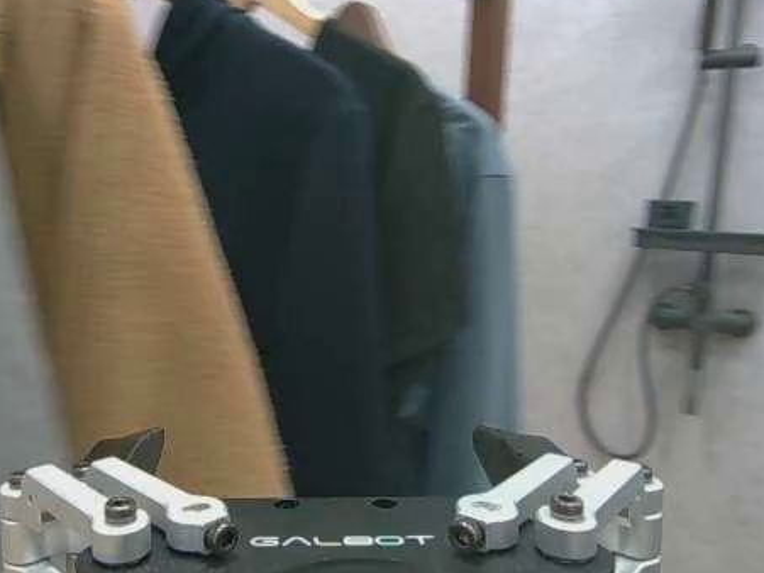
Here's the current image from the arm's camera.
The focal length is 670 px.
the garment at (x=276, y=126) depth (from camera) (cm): 43
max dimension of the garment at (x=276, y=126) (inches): 13
